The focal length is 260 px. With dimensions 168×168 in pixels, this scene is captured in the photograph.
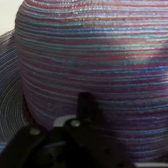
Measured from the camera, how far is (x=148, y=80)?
15.4cm

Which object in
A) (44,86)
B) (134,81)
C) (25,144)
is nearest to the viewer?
(25,144)

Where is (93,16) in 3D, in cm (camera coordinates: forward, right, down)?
(15.3, 0.6, -4.0)

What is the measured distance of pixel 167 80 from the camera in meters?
0.157

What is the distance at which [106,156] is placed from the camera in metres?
0.092

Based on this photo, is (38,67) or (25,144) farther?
(38,67)

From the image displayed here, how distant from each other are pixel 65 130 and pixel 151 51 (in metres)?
0.072

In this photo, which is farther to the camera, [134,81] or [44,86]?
[44,86]

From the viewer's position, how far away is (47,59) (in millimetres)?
166

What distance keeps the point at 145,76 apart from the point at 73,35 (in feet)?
0.164

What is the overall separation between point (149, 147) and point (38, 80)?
87 millimetres

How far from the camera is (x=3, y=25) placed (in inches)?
22.23

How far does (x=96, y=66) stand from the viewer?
0.154 metres

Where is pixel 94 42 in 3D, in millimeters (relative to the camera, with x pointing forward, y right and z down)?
(151, 6, -25)

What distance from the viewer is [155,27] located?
0.155m

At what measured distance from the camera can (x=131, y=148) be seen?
0.557ft

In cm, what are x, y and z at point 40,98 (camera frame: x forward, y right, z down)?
(18.1, -3.0, 1.1)

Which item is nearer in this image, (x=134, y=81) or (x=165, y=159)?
(x=134, y=81)

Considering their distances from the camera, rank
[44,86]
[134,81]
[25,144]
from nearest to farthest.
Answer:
[25,144] → [134,81] → [44,86]

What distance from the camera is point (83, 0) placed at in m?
0.159

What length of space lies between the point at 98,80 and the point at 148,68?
1.22 inches

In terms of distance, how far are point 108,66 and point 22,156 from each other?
0.249 feet
